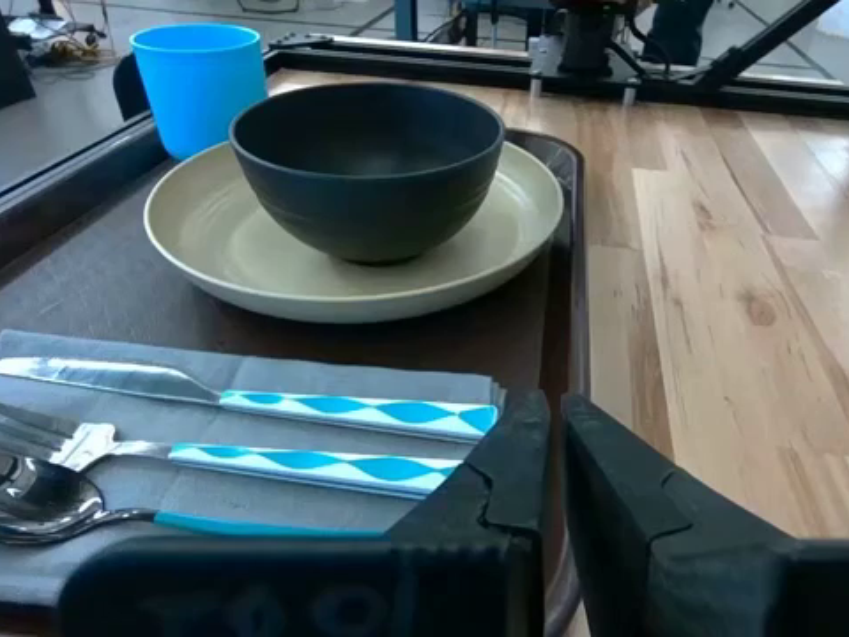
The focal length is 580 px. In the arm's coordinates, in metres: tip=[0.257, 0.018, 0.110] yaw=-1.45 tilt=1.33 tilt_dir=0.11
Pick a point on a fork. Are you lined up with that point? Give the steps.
Fork: at (53, 439)
Going straight down, the gripper lands: below the image
Offset right in the image ≈ -0.188 m
Offset up in the image ≈ 0.081 m
Image right, in the arm's axes = (cos(yaw), sin(yaw)) = (cos(-1.45), sin(-1.45)) = (0.121, -0.993)
Image up, in the arm's axes = (-sin(yaw), cos(yaw)) = (0.993, 0.121)
Move = offset right · image right + offset up · image up = -0.188 · (0.121, -0.993) + 0.081 · (0.993, 0.121) = (0.058, 0.196) m
Target = tip + move = (0.257, 0.018) + (0.058, 0.196) = (0.315, 0.214) m
Length of the move = √(0.058² + 0.196²) = 0.204 m
Lined up (within 0.02 m)? 0.204 ≥ 0.02, so no
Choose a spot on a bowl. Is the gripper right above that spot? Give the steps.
Bowl: at (368, 158)
Going straight down, the gripper lands: below the image
Offset right in the image ≈ -0.106 m
Offset up in the image ≈ 0.313 m
Image right, in the arm's axes = (cos(yaw), sin(yaw)) = (cos(-1.45), sin(-1.45)) = (0.121, -0.993)
Image up, in the arm's axes = (-sin(yaw), cos(yaw)) = (0.993, 0.121)
Move = offset right · image right + offset up · image up = -0.106 · (0.121, -0.993) + 0.313 · (0.993, 0.121) = (0.298, 0.143) m
Target = tip + move = (0.257, 0.018) + (0.298, 0.143) = (0.555, 0.161) m
Length of the move = √(0.298² + 0.143²) = 0.331 m
Lined up (within 0.02 m)? 0.331 ≥ 0.02, so no
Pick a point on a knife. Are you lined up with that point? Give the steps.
Knife: at (451, 422)
Going straight down, the gripper lands: below the image
Offset right in the image ≈ -0.031 m
Offset up in the image ≈ 0.094 m
Image right, in the arm's axes = (cos(yaw), sin(yaw)) = (cos(-1.45), sin(-1.45)) = (0.121, -0.993)
Image up, in the arm's axes = (-sin(yaw), cos(yaw)) = (0.993, 0.121)
Move = offset right · image right + offset up · image up = -0.031 · (0.121, -0.993) + 0.094 · (0.993, 0.121) = (0.090, 0.042) m
Target = tip + move = (0.257, 0.018) + (0.090, 0.042) = (0.347, 0.060) m
Length of the move = √(0.090² + 0.042²) = 0.099 m
Lined up (within 0.02 m)? 0.099 ≥ 0.02, so no
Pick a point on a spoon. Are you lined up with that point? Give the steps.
Spoon: at (15, 498)
Going straight down, the gripper lands: below the image
Offset right in the image ≈ -0.177 m
Offset up in the image ≈ 0.049 m
Image right, in the arm's axes = (cos(yaw), sin(yaw)) = (cos(-1.45), sin(-1.45)) = (0.121, -0.993)
Image up, in the arm's axes = (-sin(yaw), cos(yaw)) = (0.993, 0.121)
Move = offset right · image right + offset up · image up = -0.177 · (0.121, -0.993) + 0.049 · (0.993, 0.121) = (0.027, 0.182) m
Target = tip + move = (0.257, 0.018) + (0.027, 0.182) = (0.284, 0.200) m
Length of the move = √(0.027² + 0.182²) = 0.184 m
Lined up (within 0.02 m)? 0.184 ≥ 0.02, so no
